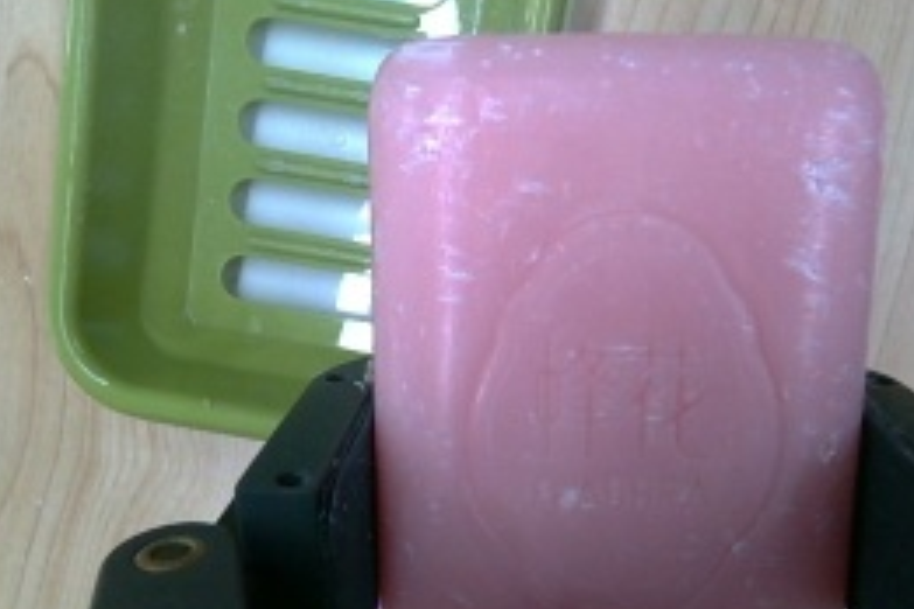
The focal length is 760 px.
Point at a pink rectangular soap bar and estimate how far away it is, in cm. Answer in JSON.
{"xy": [628, 176], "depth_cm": 6.6}
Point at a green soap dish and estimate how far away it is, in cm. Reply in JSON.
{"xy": [208, 250], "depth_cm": 17.4}
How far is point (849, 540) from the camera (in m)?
0.077
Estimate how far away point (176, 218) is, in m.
0.171
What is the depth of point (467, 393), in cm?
7.0
